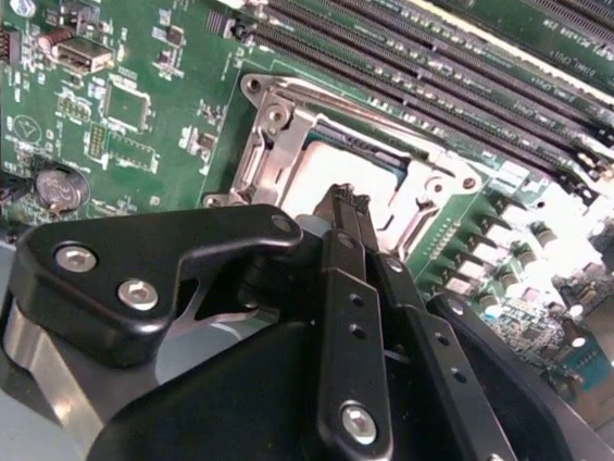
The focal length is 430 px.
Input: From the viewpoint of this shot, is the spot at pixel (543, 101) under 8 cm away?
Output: Nope
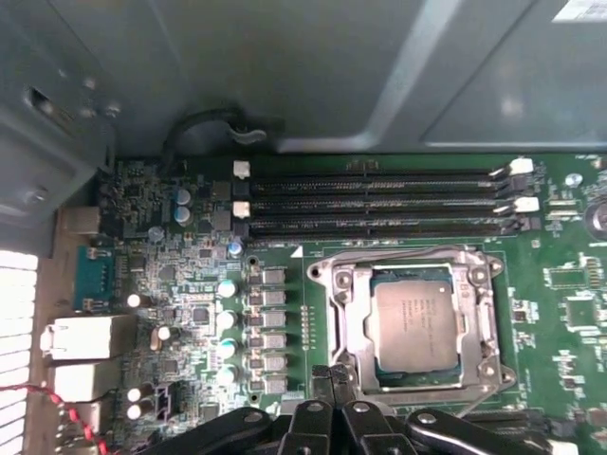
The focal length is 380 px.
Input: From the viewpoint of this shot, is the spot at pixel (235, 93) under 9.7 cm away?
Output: Nope
